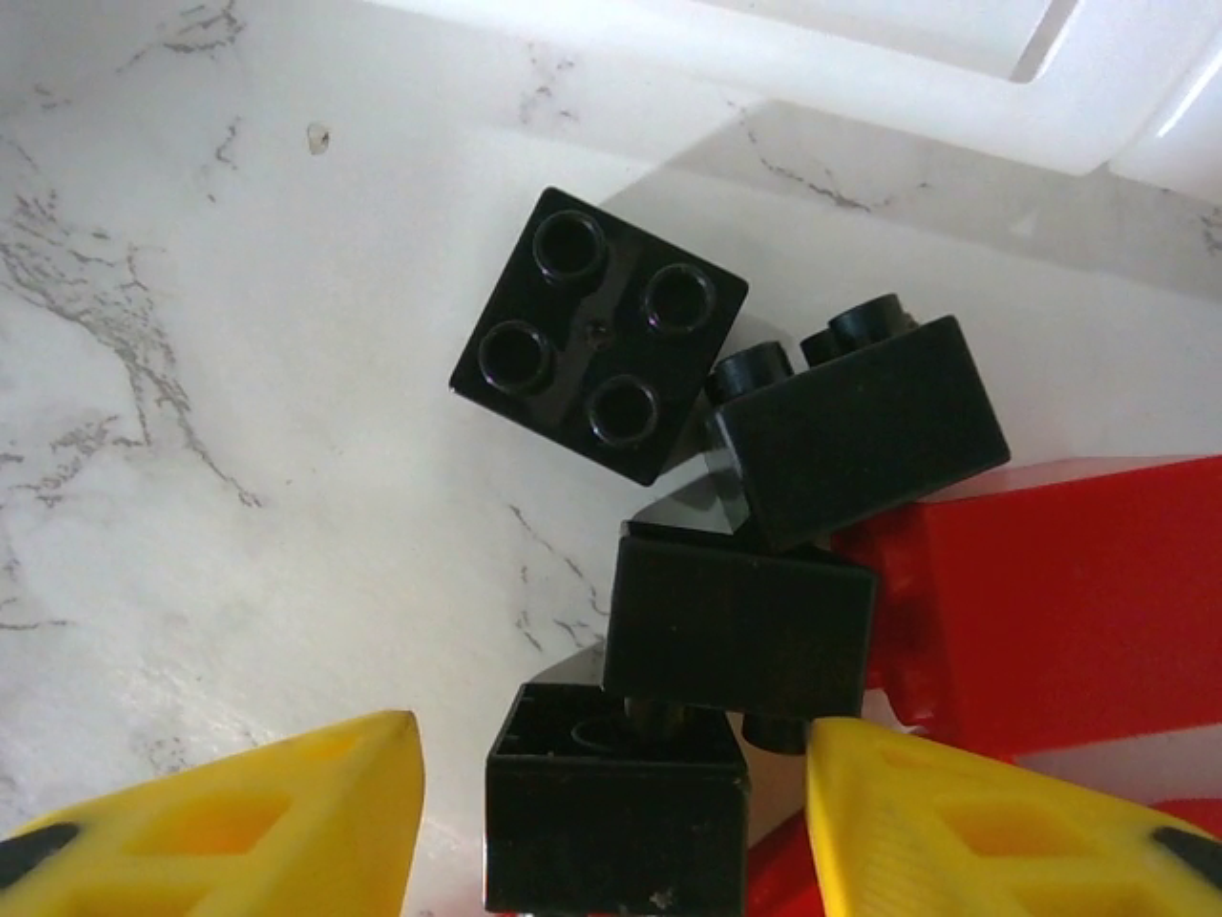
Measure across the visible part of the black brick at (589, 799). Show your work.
Physical size ≈ 3.1 cm
Edges: (485, 798), (746, 802)
Size in pixels = √((746 - 485)² + (802 - 798)²) = 261 px
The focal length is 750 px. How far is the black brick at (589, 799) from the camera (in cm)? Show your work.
Distance from the camera = focal length · physical size / size in pixels = 750 · 3.1 / 261 = 8.9 cm
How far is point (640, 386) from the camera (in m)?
0.097
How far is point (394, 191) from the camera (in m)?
0.122
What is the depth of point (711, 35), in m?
0.090
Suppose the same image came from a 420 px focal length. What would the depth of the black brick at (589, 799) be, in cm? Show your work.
Distance from the camera = focal length · physical size / size in pixels = 420 · 3.1 / 261 = 5.0 cm
